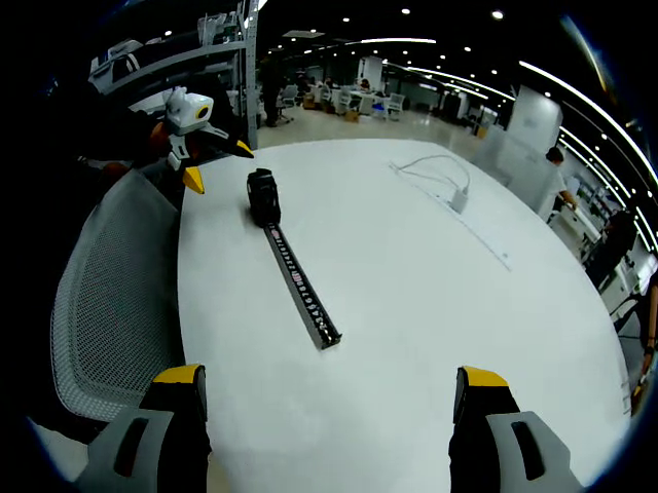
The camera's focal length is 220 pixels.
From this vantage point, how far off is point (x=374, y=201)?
43.0 centimeters, roughly.
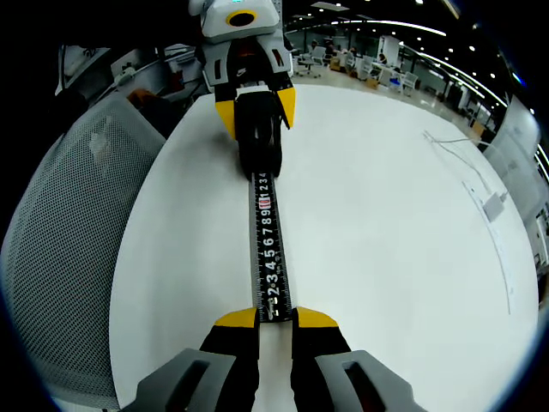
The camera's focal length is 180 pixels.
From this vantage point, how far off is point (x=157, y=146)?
28.9 centimeters, roughly.
